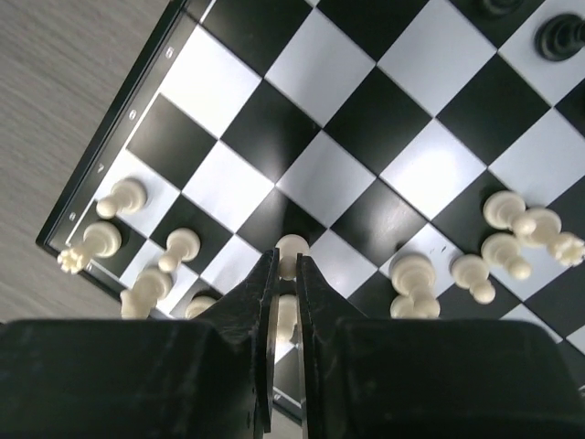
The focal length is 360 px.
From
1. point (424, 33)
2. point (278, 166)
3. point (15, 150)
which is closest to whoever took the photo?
point (424, 33)

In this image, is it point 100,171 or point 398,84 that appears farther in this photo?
point 100,171

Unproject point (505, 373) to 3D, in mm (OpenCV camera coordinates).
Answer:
(19, 14, 31)

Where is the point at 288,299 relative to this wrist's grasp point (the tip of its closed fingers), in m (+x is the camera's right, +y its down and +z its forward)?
(0.000, 0.022, 0.027)

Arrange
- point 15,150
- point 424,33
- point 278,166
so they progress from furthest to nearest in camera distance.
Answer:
1. point 15,150
2. point 278,166
3. point 424,33

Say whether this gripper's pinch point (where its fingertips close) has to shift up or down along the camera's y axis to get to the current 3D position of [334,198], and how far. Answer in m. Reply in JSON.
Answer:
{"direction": "up", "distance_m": 0.027}

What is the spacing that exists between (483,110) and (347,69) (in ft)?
0.183

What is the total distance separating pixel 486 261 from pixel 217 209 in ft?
0.405

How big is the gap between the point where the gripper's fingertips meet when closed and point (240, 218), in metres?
0.034

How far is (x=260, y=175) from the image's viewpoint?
0.159 metres

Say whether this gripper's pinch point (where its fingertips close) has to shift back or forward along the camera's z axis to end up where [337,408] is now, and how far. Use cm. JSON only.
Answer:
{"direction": "back", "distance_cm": 9.9}

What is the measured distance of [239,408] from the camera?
0.062 meters

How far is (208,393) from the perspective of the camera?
0.045 m

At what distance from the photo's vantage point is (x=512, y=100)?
5.40 inches

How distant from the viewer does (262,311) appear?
0.086 meters

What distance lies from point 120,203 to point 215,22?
0.084 metres

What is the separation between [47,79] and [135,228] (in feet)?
0.268

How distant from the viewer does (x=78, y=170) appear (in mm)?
168

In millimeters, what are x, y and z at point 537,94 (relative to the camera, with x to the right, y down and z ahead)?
(94, -48, 136)

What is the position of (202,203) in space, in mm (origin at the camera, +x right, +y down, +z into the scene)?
(-42, -7, 166)

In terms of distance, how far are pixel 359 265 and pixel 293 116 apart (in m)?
0.075

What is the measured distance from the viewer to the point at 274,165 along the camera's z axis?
0.156 metres

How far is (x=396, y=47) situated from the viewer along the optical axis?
135mm

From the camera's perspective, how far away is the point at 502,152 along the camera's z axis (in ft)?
0.474

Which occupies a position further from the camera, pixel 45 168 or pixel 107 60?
pixel 45 168

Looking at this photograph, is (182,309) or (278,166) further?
(182,309)

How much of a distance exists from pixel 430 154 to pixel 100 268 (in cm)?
17.0
